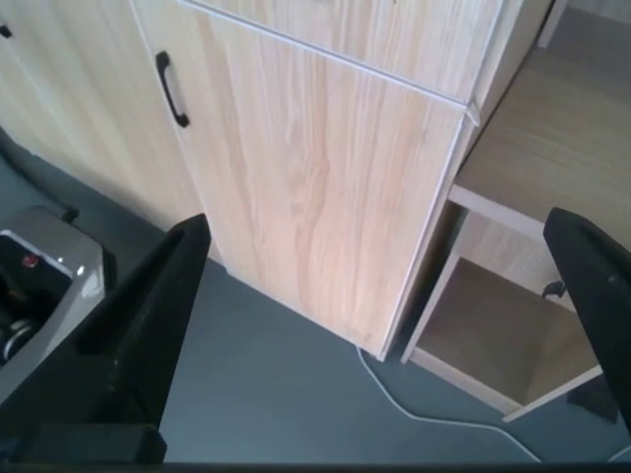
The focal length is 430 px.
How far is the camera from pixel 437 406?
0.999m

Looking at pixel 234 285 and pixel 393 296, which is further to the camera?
pixel 234 285

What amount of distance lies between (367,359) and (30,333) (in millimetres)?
762

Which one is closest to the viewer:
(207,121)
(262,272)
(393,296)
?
(207,121)

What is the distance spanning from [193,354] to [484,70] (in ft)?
3.108

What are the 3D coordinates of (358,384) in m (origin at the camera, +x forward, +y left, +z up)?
(1.034, -0.110, -0.363)

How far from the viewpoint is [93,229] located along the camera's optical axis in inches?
50.83

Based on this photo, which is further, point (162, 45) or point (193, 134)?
point (193, 134)

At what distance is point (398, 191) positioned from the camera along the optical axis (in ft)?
1.736

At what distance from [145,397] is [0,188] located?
1.564m

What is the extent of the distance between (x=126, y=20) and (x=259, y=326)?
76.0 cm

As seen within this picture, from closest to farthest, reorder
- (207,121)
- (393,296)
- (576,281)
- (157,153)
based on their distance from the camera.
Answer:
(576,281), (207,121), (393,296), (157,153)

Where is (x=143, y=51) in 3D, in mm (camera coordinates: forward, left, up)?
(599, 230, 250)

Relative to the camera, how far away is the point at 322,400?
3.332 ft

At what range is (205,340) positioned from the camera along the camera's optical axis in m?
1.100

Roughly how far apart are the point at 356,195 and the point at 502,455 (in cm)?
75.7

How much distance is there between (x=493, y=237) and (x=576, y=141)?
159 millimetres

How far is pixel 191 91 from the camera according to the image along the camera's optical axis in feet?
1.984

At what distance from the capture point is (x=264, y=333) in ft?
3.644

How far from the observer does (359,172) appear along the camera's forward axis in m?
0.543

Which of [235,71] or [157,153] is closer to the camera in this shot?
[235,71]

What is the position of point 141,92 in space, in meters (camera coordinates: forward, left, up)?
(0.679, 0.265, 0.220)

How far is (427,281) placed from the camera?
779 mm
